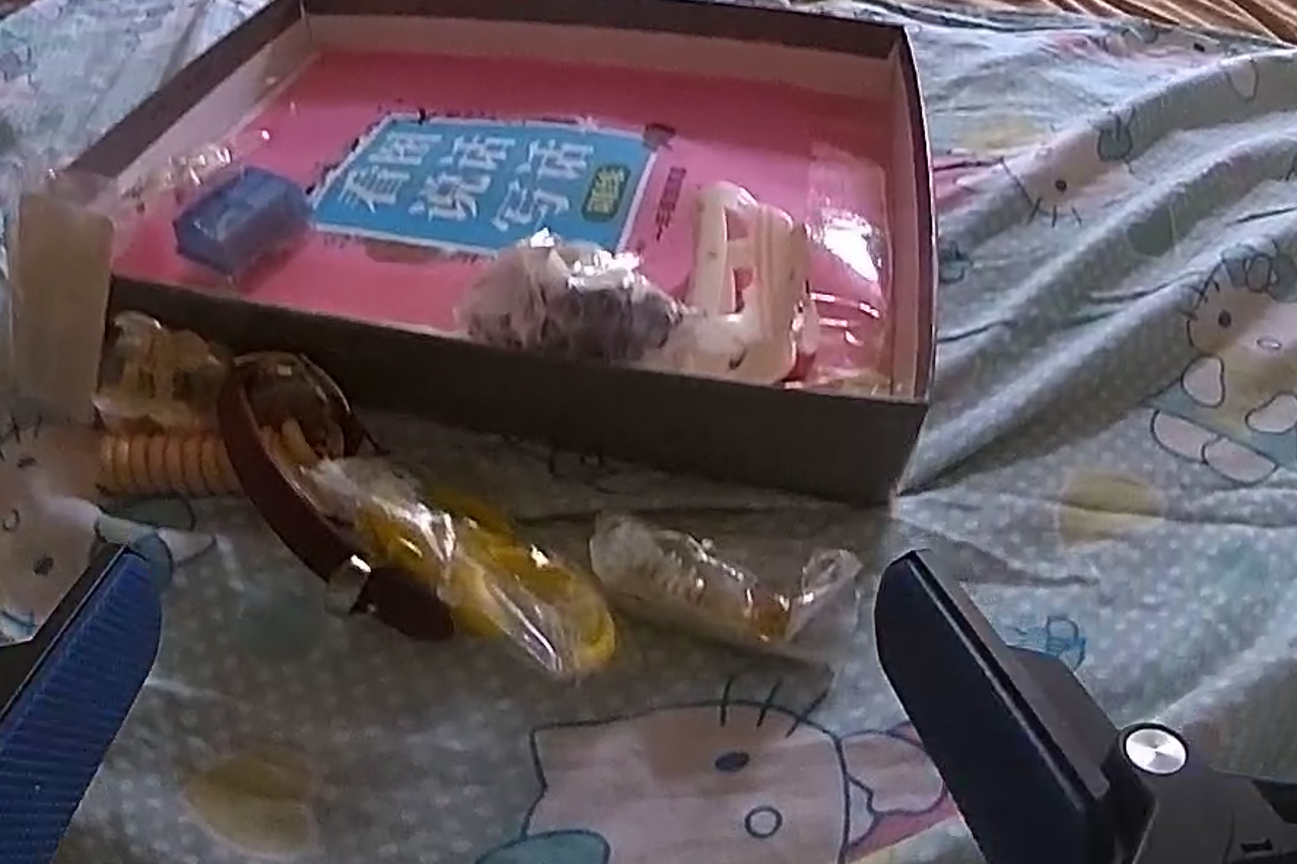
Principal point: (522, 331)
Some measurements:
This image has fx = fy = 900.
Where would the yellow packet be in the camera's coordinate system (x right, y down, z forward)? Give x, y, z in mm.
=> (-1, 55, 178)
